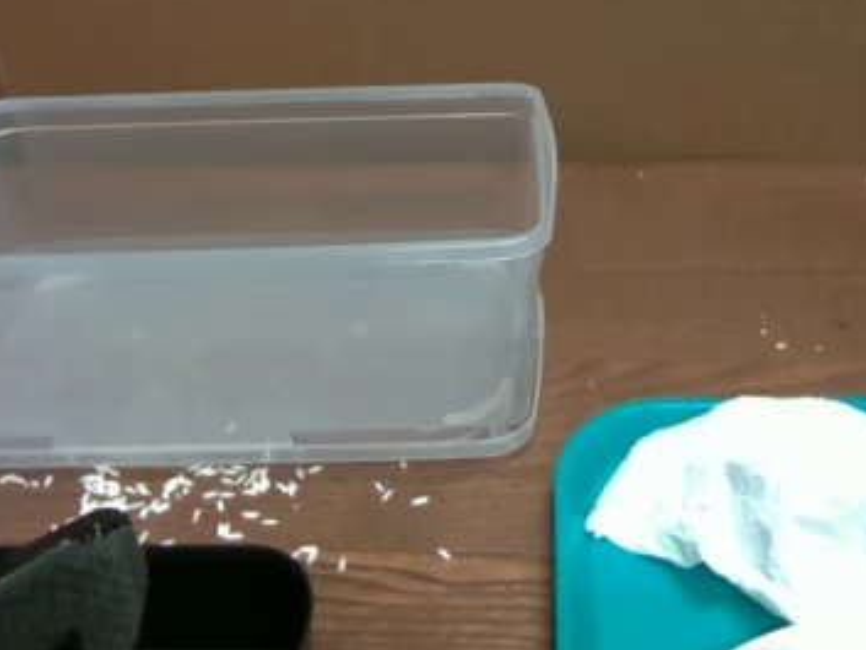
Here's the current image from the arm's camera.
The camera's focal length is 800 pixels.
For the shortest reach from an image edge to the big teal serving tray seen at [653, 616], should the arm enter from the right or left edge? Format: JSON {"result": "right"}
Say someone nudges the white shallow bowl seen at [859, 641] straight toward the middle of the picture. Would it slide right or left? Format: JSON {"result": "left"}
